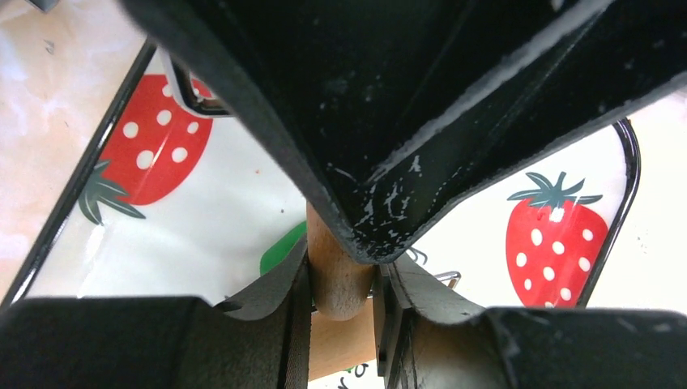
Measured in 3D, the distance from the spot at pixel 611,254 to the spot at pixel 471,152 is 22.1 centimeters.
Of the spot at pixel 471,152 and the spot at pixel 275,230, the lower depth value goes to the spot at pixel 471,152.
Checking the spot at pixel 268,265 against the spot at pixel 300,70, the one with less depth is the spot at pixel 300,70.
